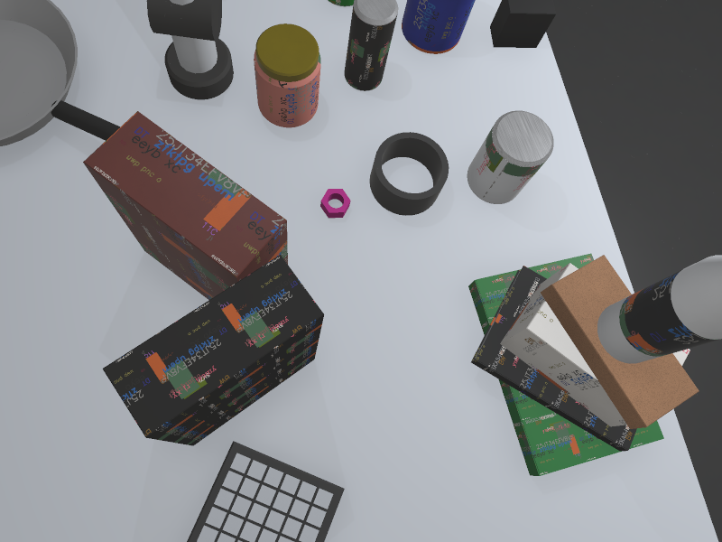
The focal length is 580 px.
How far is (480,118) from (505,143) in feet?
0.50

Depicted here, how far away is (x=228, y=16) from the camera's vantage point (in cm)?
80.8

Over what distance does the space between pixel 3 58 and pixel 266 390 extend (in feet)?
1.80

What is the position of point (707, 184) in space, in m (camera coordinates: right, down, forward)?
(1.083, -0.270, 1.817)

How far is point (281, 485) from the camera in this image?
613 millimetres

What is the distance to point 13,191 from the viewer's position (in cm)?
69.5

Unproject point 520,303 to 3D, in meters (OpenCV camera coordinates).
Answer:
(0.185, 0.037, 0.675)

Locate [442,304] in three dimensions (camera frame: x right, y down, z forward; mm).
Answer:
(100, 41, 711)

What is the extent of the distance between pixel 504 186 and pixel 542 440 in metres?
0.30

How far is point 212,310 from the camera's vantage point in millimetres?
458

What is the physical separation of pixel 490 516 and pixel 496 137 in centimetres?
42.4

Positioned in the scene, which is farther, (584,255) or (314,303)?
(584,255)

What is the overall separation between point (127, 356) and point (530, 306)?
0.42 m

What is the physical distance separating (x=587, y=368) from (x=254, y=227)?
1.156 ft

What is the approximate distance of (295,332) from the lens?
1.508ft

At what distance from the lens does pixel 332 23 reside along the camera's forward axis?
2.703 ft

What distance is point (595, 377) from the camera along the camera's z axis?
573 mm

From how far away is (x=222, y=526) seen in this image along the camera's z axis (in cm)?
59.5

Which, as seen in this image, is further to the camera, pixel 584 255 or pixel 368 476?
pixel 584 255

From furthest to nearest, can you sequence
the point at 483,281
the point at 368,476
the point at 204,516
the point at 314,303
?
the point at 483,281, the point at 368,476, the point at 204,516, the point at 314,303

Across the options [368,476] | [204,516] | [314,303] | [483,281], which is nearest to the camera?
[314,303]

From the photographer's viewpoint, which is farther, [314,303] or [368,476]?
[368,476]

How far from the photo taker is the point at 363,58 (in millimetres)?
728
